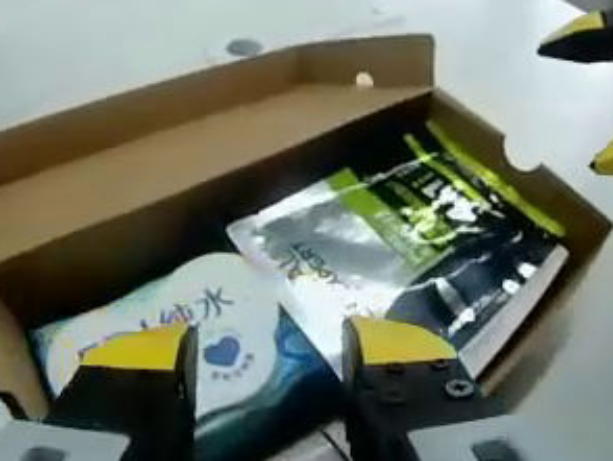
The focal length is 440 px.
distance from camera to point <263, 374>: 18cm
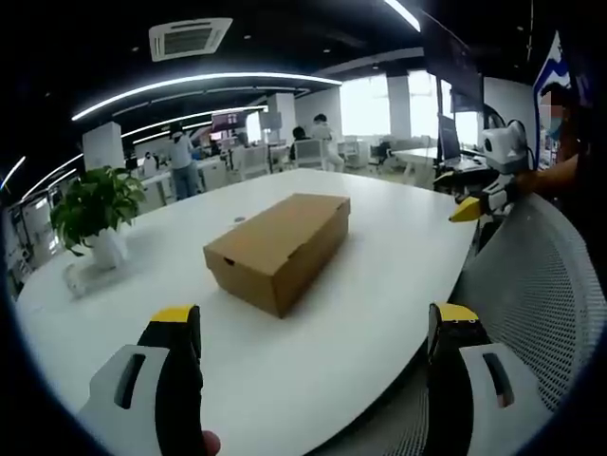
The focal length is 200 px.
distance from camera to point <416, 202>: 65cm
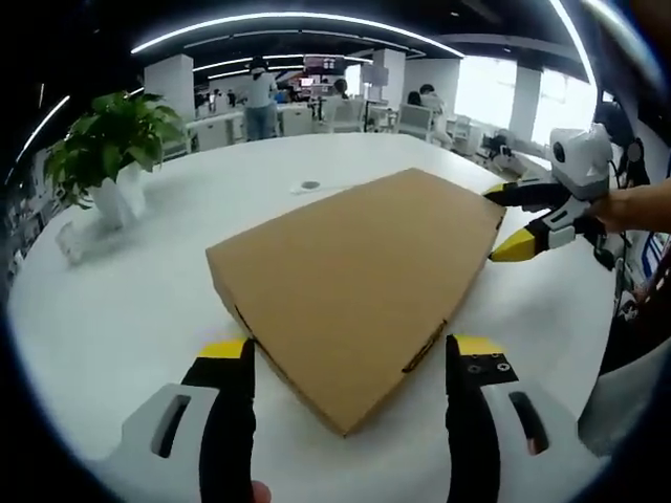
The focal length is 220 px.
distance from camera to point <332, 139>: 82cm
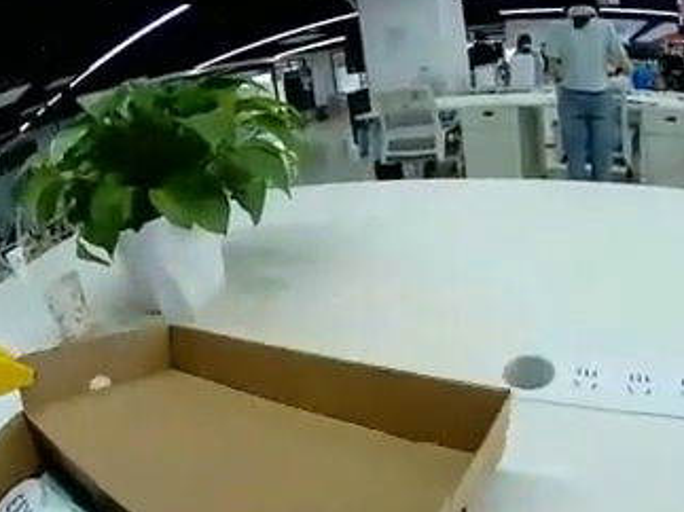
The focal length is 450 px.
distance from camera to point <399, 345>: 39cm
